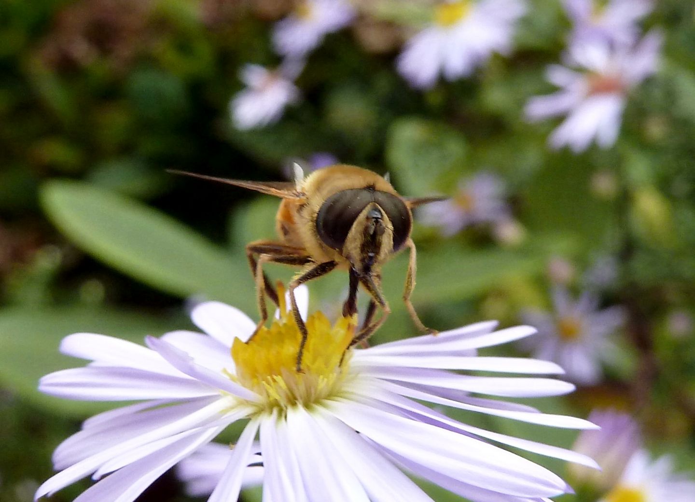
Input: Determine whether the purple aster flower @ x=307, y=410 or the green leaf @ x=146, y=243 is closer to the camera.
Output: the purple aster flower
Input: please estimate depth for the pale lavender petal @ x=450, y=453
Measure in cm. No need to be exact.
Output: roughly 5 cm
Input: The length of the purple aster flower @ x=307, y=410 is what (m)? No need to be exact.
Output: roughly 0.03 m
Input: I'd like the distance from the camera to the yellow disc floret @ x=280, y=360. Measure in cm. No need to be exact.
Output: roughly 6 cm
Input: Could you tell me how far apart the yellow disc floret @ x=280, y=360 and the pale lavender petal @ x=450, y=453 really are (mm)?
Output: roughly 15 mm
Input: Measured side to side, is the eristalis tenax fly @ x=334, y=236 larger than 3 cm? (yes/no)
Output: no
